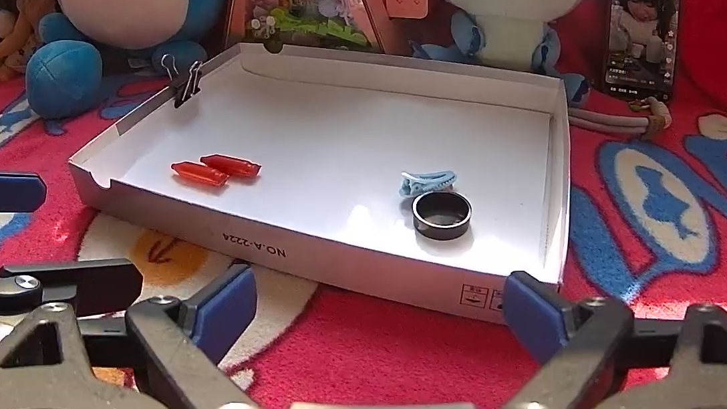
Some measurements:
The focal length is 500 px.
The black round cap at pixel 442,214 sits 29.0 cm from the camera.
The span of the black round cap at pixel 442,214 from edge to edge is 3.4 cm.
